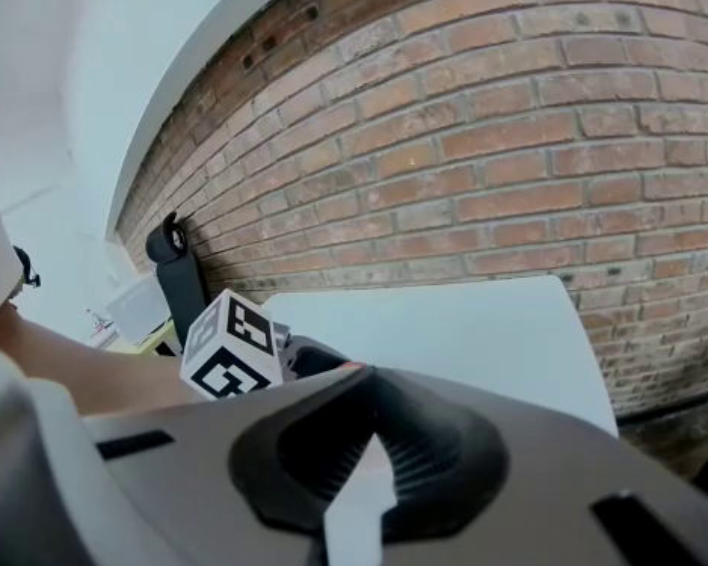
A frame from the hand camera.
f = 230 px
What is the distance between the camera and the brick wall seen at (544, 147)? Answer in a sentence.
The camera is 9.5 inches from the brick wall seen at (544, 147).
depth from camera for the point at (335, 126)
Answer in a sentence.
I'd say 14.8 inches.
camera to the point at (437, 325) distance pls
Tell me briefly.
Approximately 14.8 inches.
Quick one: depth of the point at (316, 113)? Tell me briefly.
Approximately 14.9 inches.
